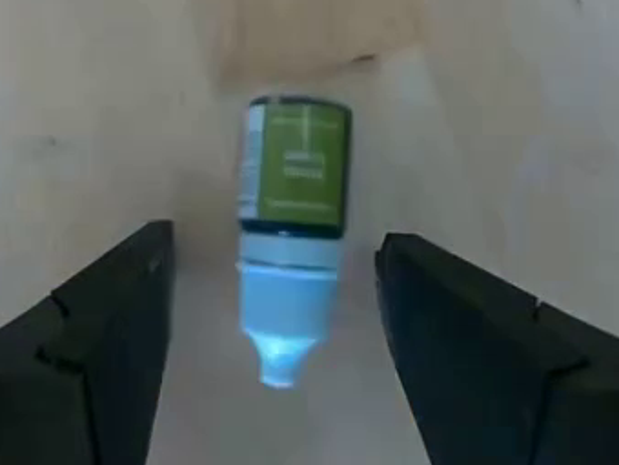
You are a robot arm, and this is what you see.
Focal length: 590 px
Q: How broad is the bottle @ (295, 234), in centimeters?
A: 1.8 centimeters
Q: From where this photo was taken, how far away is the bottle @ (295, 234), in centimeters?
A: 10.4 centimeters
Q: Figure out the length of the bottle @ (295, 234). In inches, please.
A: 2.0 inches
